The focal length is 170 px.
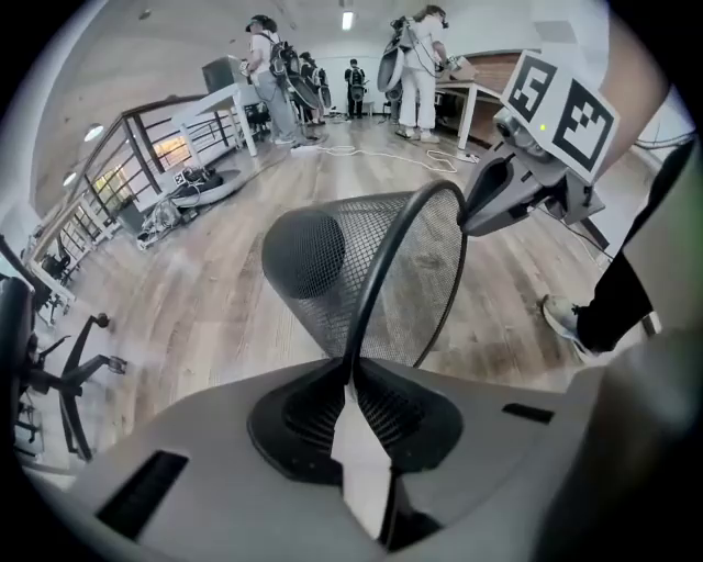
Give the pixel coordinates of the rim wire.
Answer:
[367,296]

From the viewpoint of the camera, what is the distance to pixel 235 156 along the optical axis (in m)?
1.55

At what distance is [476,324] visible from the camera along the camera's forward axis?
1.055 feet

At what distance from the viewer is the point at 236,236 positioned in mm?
534

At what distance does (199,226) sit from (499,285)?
1.20 metres

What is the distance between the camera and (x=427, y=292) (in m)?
0.38

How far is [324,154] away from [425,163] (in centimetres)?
72.7

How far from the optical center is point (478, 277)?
390 mm

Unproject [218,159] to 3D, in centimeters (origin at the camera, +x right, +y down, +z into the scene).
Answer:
(-181.6, -167.8, 162.1)

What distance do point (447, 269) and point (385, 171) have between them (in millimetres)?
686

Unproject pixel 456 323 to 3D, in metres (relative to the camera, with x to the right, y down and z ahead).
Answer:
(0.243, 0.098, 0.328)

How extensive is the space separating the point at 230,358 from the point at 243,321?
0.300ft

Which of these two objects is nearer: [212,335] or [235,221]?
[212,335]

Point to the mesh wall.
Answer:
[413,274]

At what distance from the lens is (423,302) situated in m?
0.36

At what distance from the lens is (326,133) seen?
5.582 feet

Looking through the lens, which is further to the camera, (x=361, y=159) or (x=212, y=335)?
(x=361, y=159)

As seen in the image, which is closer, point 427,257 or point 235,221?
point 427,257

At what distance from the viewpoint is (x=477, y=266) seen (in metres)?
0.41
